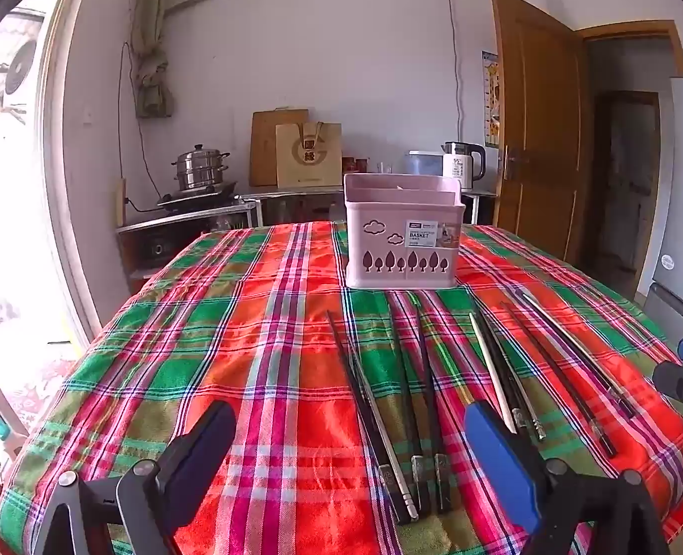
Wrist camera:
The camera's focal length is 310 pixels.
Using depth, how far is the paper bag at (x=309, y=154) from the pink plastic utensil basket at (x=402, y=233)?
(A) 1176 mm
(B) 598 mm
(A) 1176 mm
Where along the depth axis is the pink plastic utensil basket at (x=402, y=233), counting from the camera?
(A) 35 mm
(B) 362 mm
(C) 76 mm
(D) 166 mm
(B) 362 mm
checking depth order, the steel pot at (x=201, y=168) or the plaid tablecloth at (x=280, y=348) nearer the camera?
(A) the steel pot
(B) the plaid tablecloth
(B) the plaid tablecloth
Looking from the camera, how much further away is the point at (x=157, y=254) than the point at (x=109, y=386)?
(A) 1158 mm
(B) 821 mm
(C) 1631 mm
(A) 1158 mm
